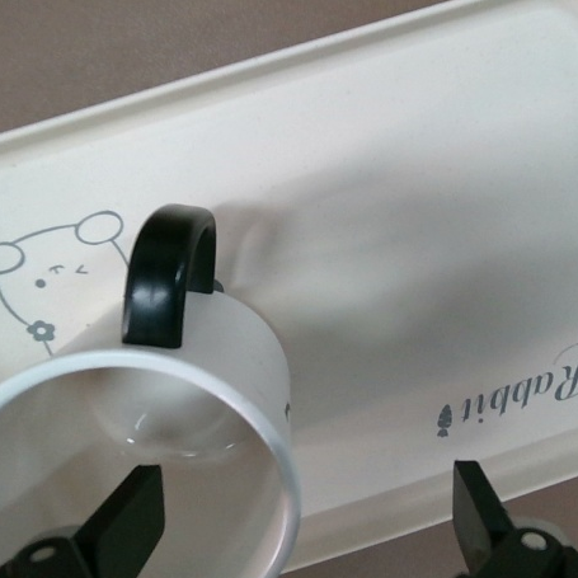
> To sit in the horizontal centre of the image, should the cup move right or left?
Right.
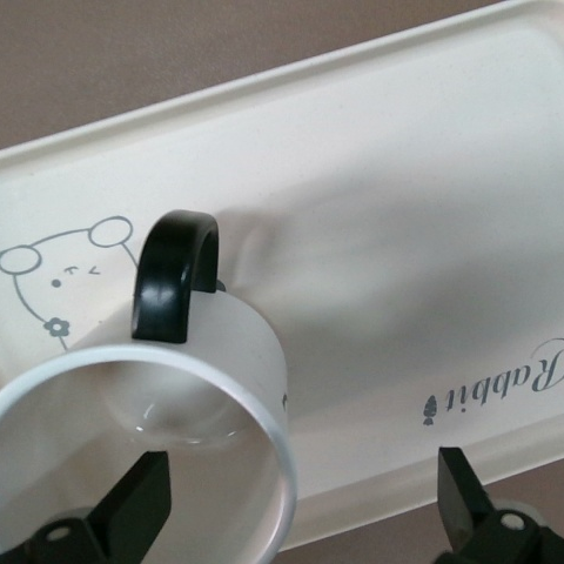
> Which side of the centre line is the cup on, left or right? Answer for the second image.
Left.
